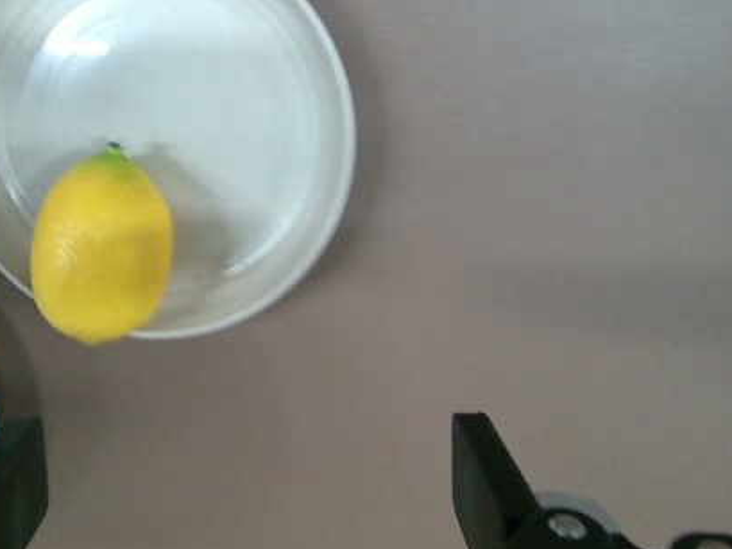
[INFO] the lemon located at column 102, row 233 breadth: 7.0 centimetres
[INFO] the lemon located at column 102, row 233 depth from viewpoint: 29.5 centimetres
